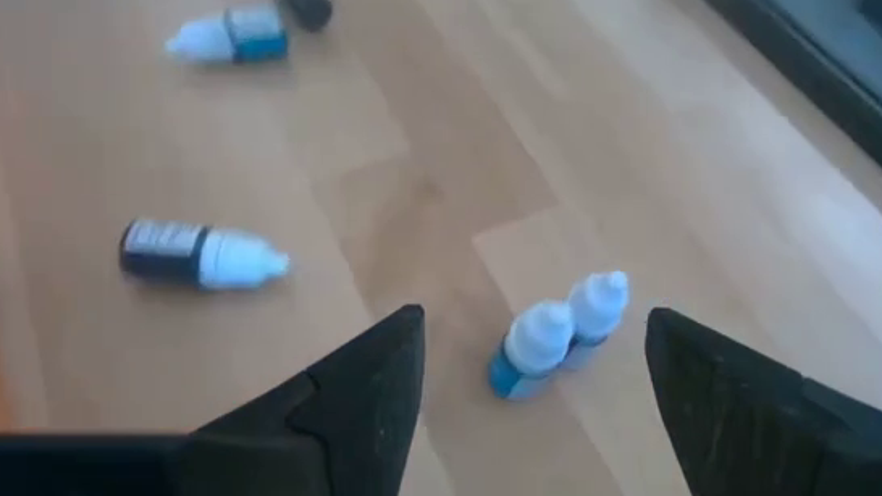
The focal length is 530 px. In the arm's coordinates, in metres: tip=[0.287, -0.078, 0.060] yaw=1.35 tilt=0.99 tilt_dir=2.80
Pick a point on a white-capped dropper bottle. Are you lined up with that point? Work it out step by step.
White-capped dropper bottle: at (600, 294)
Where the gripper would land if lowered straight down: (482, 441)
Offset right in the image ≈ 0.032 m
Offset up in the image ≈ 0.037 m
Image right, in the arm's axes = (cos(yaw), sin(yaw)) = (cos(1.35), sin(1.35)) = (0.219, 0.976)
Image up, in the arm's axes = (-sin(yaw), cos(yaw)) = (-0.976, 0.219)
Move = offset right × image right + offset up × image up = 0.032 × (0.219, 0.976) + 0.037 × (-0.976, 0.219) = (-0.029, 0.039) m
Target = tip + move = (0.287, -0.078) + (-0.029, 0.039) = (0.258, -0.039) m
Length of the move = √((-0.029)² + 0.039²) = 0.049 m
Lined up (within 0.02 m)? 0.049 ≥ 0.02, so no
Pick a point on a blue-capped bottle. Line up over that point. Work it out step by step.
Blue-capped bottle: at (532, 349)
Where the gripper would land if lowered straight down: (482, 441)
Offset right in the image ≈ 0.010 m
Offset up in the image ≈ 0.019 m
Image right, in the arm's axes = (cos(yaw), sin(yaw)) = (cos(1.35), sin(1.35)) = (0.219, 0.976)
Image up, in the arm's axes = (-sin(yaw), cos(yaw)) = (-0.976, 0.219)
Move = offset right × image right + offset up × image up = 0.010 × (0.219, 0.976) + 0.019 × (-0.976, 0.219) = (-0.016, 0.014) m
Target = tip + move = (0.287, -0.078) + (-0.016, 0.014) = (0.271, -0.064) m
Length of the move = √((-0.016)² + 0.014²) = 0.021 m
Lined up already (within 0.02 m)? 0.021 ≥ 0.02, so no
